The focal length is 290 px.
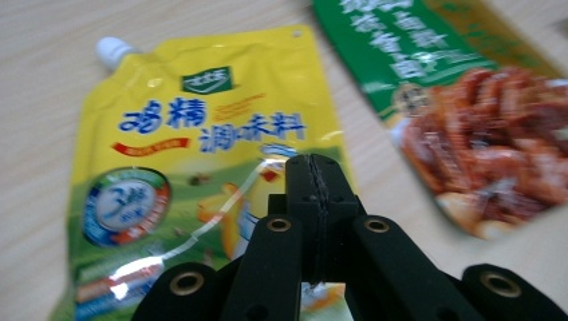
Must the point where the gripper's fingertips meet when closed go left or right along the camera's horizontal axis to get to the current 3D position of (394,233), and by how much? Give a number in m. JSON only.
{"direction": "right", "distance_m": 0.017}

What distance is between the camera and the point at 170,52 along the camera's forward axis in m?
0.209

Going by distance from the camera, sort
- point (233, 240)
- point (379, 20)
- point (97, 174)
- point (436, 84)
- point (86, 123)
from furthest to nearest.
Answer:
point (379, 20)
point (436, 84)
point (86, 123)
point (97, 174)
point (233, 240)

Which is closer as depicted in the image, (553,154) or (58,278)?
(58,278)

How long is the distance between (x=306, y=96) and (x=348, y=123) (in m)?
0.033

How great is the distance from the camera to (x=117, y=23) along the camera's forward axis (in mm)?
227

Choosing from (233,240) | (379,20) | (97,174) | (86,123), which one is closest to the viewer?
(233,240)

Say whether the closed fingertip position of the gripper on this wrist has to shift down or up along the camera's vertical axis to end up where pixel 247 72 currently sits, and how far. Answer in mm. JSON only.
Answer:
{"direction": "up", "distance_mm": 67}

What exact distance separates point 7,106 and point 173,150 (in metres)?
0.119

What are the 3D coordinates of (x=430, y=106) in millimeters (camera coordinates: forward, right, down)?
(190, 96, -36)

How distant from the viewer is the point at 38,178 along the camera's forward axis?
0.529 feet

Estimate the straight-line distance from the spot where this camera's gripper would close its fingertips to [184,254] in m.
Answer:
0.069

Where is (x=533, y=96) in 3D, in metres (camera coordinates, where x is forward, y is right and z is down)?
(0.201, 0.174, -0.045)

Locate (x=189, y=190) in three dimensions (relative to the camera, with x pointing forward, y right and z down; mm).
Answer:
(149, -48, 15)

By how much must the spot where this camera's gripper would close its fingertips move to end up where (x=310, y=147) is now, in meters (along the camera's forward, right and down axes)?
(0.056, 0.005, -0.015)

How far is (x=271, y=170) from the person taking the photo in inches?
5.84

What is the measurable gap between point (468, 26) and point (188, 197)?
10.21 inches

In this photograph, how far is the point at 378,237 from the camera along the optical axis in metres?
0.067

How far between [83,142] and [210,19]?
0.136m

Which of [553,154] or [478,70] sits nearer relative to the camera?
[553,154]

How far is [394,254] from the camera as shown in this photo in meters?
0.061

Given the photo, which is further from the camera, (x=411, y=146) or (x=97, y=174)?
(x=411, y=146)

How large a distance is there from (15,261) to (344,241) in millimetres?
162

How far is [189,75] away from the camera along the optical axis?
19.6 centimetres

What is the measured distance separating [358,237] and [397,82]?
16.5cm

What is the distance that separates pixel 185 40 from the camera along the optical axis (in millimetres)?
217

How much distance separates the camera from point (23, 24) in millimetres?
220
